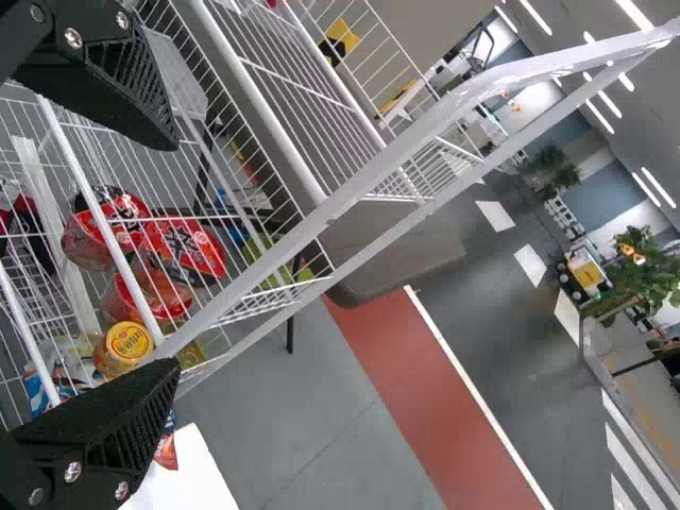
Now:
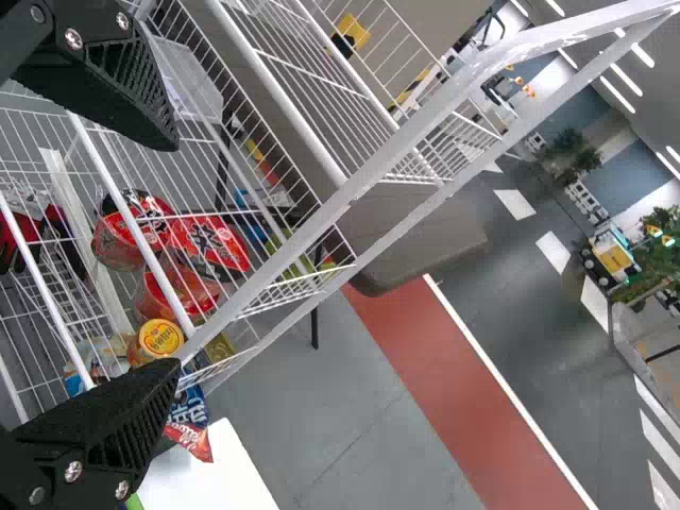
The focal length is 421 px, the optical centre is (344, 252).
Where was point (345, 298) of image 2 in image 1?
[323, 303]
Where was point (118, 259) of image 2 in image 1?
[89, 257]
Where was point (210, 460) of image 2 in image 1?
[175, 467]
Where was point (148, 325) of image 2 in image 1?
[116, 327]
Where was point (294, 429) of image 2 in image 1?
[264, 435]
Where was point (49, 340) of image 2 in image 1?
[11, 337]
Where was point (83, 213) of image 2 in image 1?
[55, 206]
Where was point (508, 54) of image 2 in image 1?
[494, 85]
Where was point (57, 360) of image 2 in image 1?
[19, 358]
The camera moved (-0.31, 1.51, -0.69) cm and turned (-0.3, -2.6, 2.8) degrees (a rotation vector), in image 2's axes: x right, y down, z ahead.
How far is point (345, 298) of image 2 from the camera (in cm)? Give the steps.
In image 1: (323, 303)
Lens distortion: small
Corrected for the turn = (323, 303) rotated by (0.3, 2.6, -2.8) degrees = (345, 301)
Shift in y = 301 - 298 = 3 px, too small to triangulate
Depth ≈ 196.4 cm
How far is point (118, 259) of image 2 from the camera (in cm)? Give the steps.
In image 1: (89, 257)
Lens distortion: small
Corrected for the turn = (89, 257) rotated by (0.3, 2.6, -2.8) degrees = (115, 266)
Shift in y = 266 - 259 = 7 px, too small to triangulate
Depth ≈ 75.3 cm
